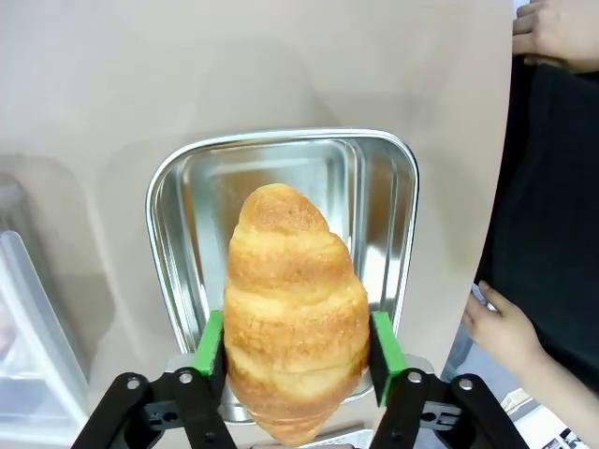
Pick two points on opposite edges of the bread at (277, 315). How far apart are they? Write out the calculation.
Actual size ≈ 5.3 cm
Edge pixels: (223, 315), (369, 315)
Size in the image = 369 - 223 = 146 px
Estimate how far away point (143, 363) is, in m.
0.227
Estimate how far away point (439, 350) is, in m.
0.316
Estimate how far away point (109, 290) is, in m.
0.197
